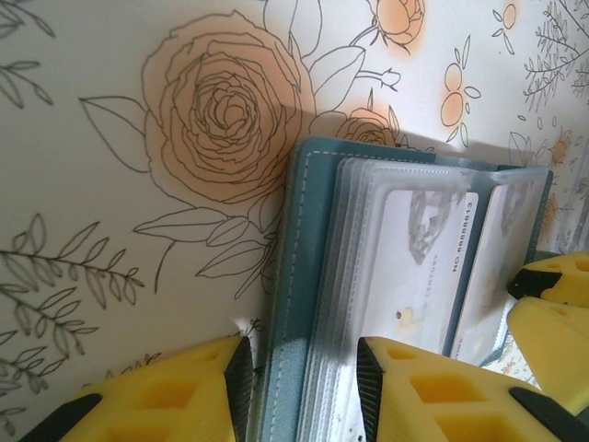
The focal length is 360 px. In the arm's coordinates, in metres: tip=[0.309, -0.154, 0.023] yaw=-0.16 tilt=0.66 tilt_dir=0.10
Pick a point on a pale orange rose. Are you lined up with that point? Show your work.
Pale orange rose: pixel (230, 100)
Going straight down, the gripper lands at: (302, 351)
Offset right in the image ≈ -0.012 m
Offset up in the image ≈ 0.063 m
Image right, in the arm's axes = (cos(yaw), sin(yaw)) = (cos(-0.16), sin(-0.16)) = (0.987, -0.159)
Image up, in the arm's axes = (-sin(yaw), cos(yaw)) = (0.159, 0.987)
Move = offset right * image right + offset up * image up = -0.012 * (0.987, -0.159) + 0.063 * (0.159, 0.987) = (-0.002, 0.064) m
New position = tip + move = (0.309, -0.154) + (-0.002, 0.064) = (0.307, -0.090) m
Length of the move = sqrt((-0.002)^2 + 0.064^2) = 0.064 m
Lined up (within 0.02 m)? 0.064 >= 0.02, so no
